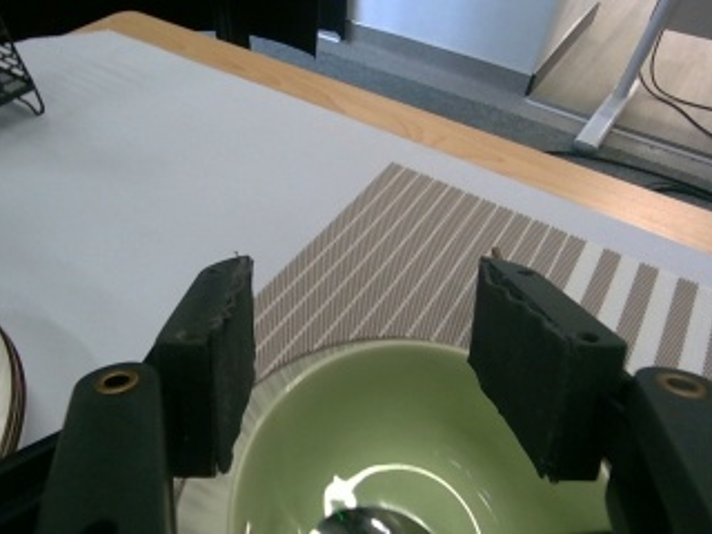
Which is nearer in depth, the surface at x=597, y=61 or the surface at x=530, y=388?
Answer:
That's the surface at x=530, y=388.
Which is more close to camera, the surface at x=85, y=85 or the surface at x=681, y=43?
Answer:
It's the surface at x=85, y=85.
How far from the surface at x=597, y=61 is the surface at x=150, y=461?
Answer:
222.8 centimetres or so.
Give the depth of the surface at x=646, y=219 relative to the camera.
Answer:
I'd say 38.9 centimetres.
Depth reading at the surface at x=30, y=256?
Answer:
About 30.2 centimetres from the camera.
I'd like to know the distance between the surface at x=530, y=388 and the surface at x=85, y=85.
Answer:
Best guess: 50.5 centimetres.
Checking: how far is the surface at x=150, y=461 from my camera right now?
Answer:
About 5.1 centimetres from the camera.
